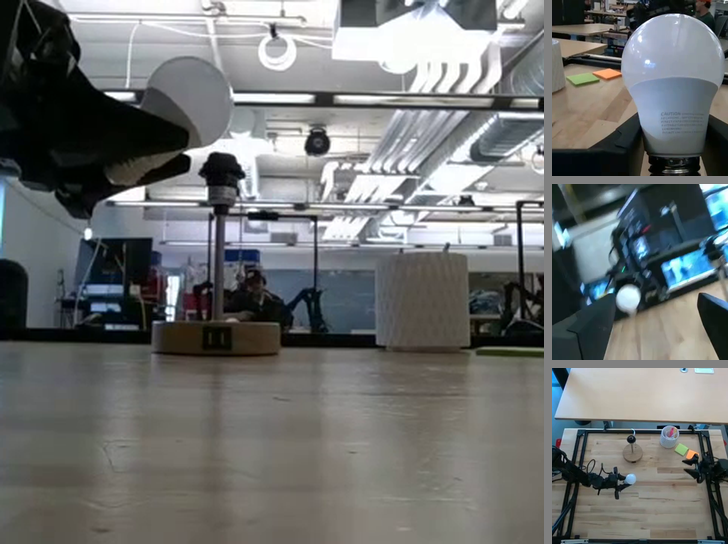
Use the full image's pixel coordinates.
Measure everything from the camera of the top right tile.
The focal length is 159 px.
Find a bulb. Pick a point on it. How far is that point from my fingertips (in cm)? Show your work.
Where the fingertips would meet: pixel (672, 117), depth ~ 11.0 cm
Bulb: pixel (673, 83), depth ~ 6.9 cm
Ahead = object depth - fingertip depth = 6.9 - 11.0 = -4.1 cm
Right of the fingertips ~ -0.4 cm
Down from the fingertips ~ -2.1 cm
Straight-line distance = sqrt(ahead**2 + right**2 + down**2) = sqrt((-4.1)**2 + (-0.4)**2 + (-2.1)**2) = 4.6 cm
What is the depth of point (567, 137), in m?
0.273
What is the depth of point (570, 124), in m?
0.305
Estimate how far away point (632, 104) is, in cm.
39.5
